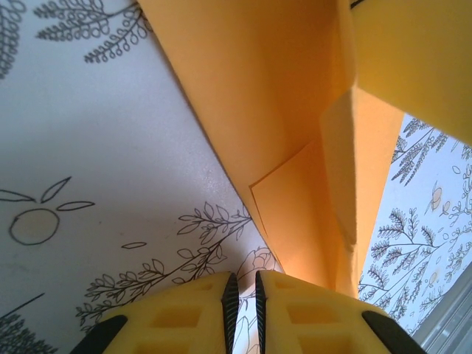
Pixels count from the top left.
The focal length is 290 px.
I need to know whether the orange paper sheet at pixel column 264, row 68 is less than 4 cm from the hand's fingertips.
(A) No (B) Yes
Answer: A
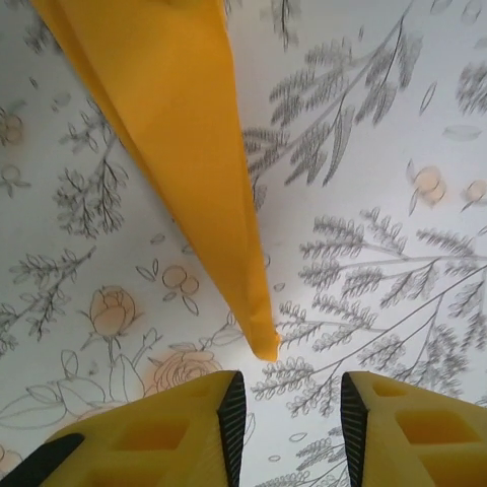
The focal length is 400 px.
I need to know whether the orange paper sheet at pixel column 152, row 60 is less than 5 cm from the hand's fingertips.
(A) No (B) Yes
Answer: A
